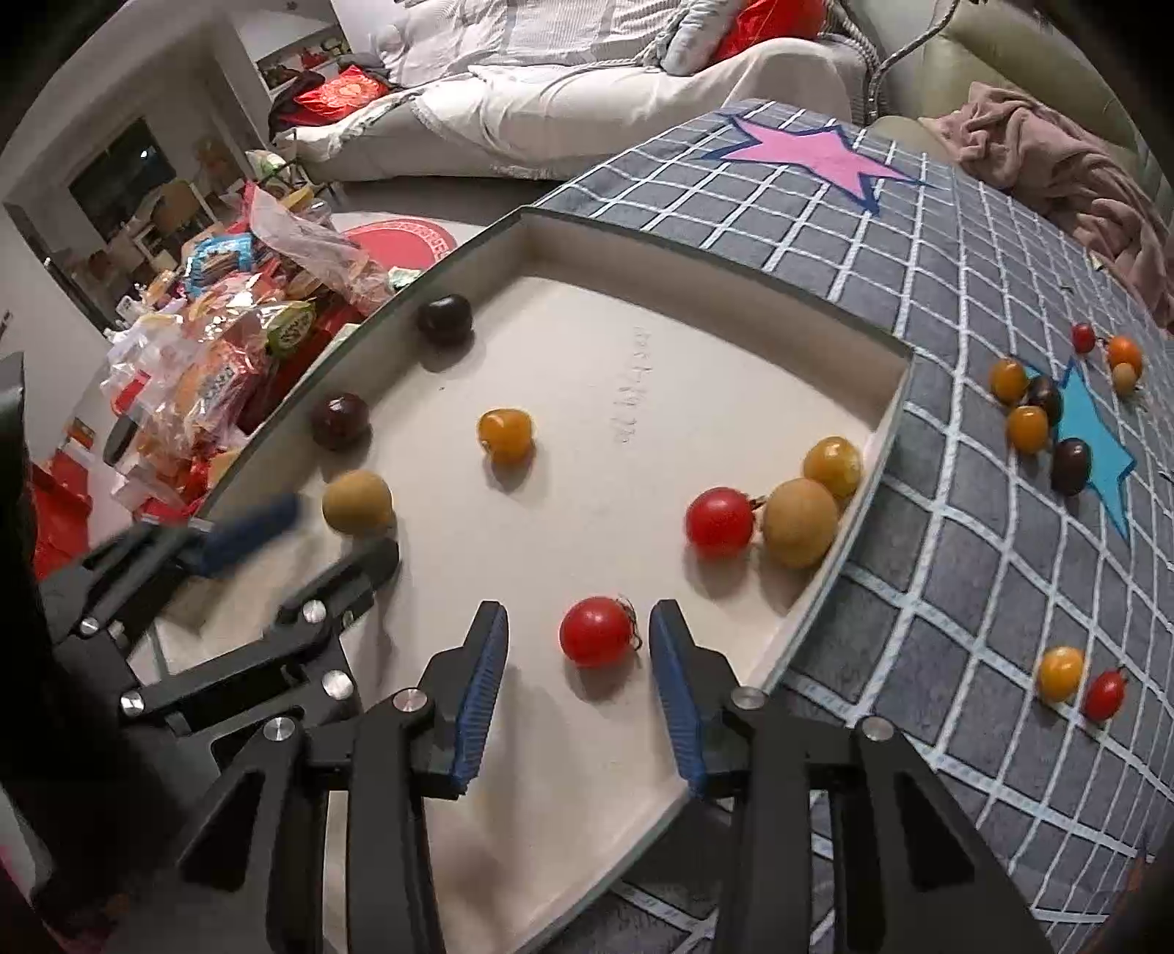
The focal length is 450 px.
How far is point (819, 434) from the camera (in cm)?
15.5
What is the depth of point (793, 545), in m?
0.122
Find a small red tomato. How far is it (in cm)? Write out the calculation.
Position in the image: (596, 630)
Edges: (559, 637), (636, 624)
Apparent span = √((636 − 559)² + (637 − 624)²) = 78 px
True span ≈ 2.2 cm
Distance = focal length × true span / apparent span = 450 × 2.2 / 78 = 12.7 cm
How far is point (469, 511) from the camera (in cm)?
16.4
